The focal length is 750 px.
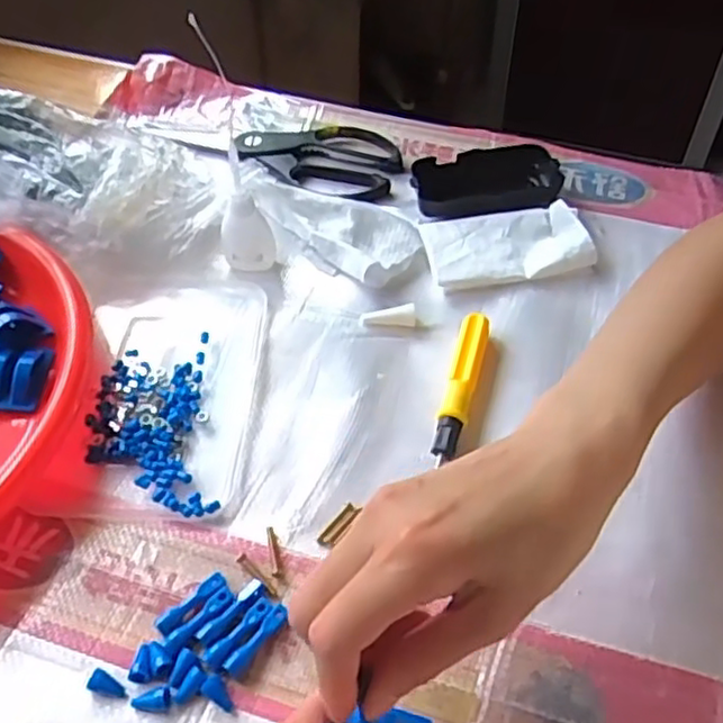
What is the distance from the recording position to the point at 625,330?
1.212ft

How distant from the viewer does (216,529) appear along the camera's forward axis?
1.304 feet

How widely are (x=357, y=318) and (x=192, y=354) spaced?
0.345ft

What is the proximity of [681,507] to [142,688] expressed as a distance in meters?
0.280

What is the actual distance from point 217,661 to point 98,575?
7.9 cm

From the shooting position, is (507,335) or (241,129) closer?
(507,335)

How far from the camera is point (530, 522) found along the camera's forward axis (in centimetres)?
27.6

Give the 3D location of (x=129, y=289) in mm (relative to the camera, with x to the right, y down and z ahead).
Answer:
(-157, -50, 514)

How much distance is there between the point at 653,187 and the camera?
588mm

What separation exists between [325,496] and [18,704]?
0.541 ft

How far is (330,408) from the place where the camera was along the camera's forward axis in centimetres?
44.1

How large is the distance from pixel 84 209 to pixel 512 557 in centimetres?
35.7

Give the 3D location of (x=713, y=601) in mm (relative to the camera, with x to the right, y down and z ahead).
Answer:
(173, 118, 369)

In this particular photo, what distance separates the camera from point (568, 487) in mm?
288

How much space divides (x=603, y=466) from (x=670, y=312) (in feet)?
0.375

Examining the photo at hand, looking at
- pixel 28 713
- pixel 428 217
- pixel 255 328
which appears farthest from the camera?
pixel 428 217

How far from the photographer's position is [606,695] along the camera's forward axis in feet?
1.114

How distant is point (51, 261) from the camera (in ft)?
1.575

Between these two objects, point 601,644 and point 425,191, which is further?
point 425,191

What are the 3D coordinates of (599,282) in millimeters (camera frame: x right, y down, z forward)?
(168, -56, 519)

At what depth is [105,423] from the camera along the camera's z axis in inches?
16.95

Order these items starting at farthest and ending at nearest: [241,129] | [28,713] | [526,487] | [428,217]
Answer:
[241,129] > [428,217] > [28,713] > [526,487]

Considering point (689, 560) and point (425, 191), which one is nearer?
point (689, 560)
